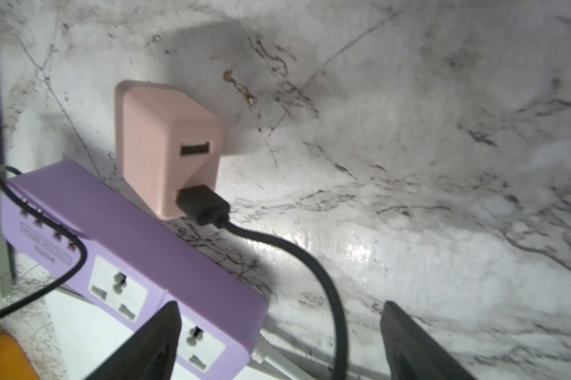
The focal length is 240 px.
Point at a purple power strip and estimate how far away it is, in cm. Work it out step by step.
Location: (121, 236)
Opposite edges: (9, 179), (251, 352)
Apparent size = sqrt((251 - 9)**2 + (352 - 179)**2) = 297 px
Physical size ~ 15.2 cm
Distance from the camera = focal length * physical size / apparent size = 240 * 15.2 / 297 = 12.3 cm
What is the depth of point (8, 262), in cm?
20.1
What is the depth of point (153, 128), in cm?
9.1
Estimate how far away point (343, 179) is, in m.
0.115
